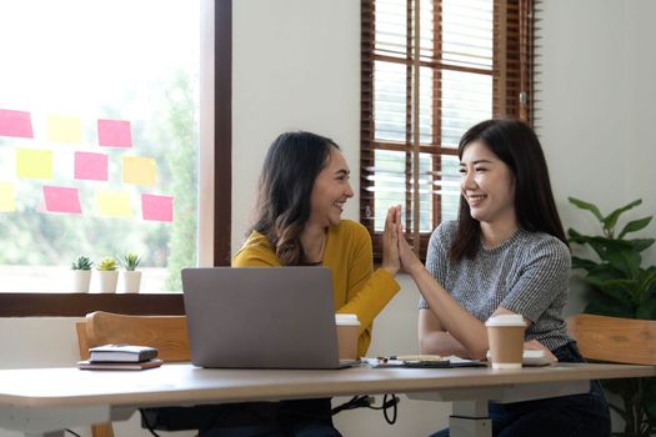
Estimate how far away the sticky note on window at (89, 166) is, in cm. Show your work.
Opposite edges: (74, 166), (107, 166)
Actual span: about 11.5 cm
Span in pixels = 107 - 74 = 33 px
Focal length: about 1010 px
Depth = focal length * actual span / span in pixels = 1010 * 11.5 / 33 = 352.0 cm
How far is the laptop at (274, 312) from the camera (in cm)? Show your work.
Opposite edges: (186, 318), (336, 318)
Actual span: about 27.4 cm
Span in pixels = 336 - 186 = 150 px
Depth = focal length * actual span / span in pixels = 1010 * 27.4 / 150 = 184.5 cm
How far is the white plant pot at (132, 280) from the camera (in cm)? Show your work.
Opposite edges: (132, 270), (132, 293)
Actual span: about 7.6 cm
Span in pixels = 293 - 270 = 23 px
Depth = focal length * actual span / span in pixels = 1010 * 7.6 / 23 = 333.7 cm
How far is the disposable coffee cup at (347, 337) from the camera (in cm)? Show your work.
Opposite edges: (347, 314), (347, 360)
Actual span: about 9.2 cm
Span in pixels = 360 - 314 = 46 px
Depth = focal length * actual span / span in pixels = 1010 * 9.2 / 46 = 202.0 cm
